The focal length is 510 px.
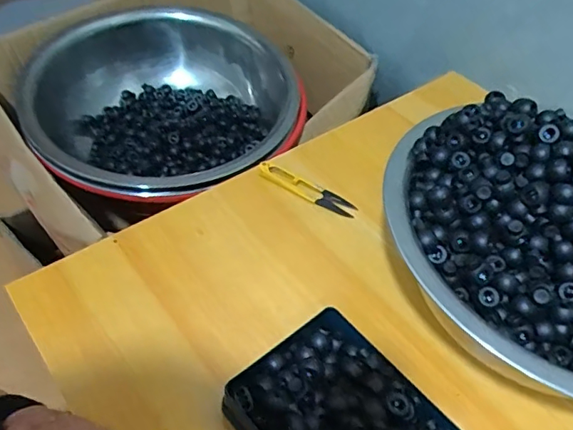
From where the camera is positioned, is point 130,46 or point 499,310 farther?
point 130,46

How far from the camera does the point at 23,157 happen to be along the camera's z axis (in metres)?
0.558

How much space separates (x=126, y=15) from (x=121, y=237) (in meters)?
0.384

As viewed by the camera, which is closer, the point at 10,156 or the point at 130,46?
the point at 10,156

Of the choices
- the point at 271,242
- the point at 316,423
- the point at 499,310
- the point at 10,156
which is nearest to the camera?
the point at 316,423

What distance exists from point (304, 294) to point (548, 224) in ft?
0.625

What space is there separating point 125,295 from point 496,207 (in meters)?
0.299

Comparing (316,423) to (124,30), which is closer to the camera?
(316,423)

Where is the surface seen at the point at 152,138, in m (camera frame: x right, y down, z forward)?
(-0.167, -0.095, 0.629)

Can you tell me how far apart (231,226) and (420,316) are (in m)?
0.182

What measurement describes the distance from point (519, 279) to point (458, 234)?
52mm

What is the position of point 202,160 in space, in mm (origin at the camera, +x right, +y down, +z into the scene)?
(-105, -69, 634)

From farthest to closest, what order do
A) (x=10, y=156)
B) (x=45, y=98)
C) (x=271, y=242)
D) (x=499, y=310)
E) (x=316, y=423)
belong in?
1. (x=45, y=98)
2. (x=10, y=156)
3. (x=271, y=242)
4. (x=499, y=310)
5. (x=316, y=423)

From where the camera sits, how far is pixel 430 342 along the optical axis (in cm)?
41.2

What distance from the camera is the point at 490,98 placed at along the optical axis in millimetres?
469

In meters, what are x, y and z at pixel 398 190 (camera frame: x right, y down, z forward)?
(0.087, -0.019, 0.400)

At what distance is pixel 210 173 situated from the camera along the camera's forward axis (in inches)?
21.04

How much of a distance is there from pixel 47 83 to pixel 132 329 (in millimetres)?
420

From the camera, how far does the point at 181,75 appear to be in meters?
0.723

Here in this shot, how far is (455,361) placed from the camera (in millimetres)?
403

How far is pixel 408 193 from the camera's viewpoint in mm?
406

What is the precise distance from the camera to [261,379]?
13.58 inches

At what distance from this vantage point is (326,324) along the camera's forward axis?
390mm
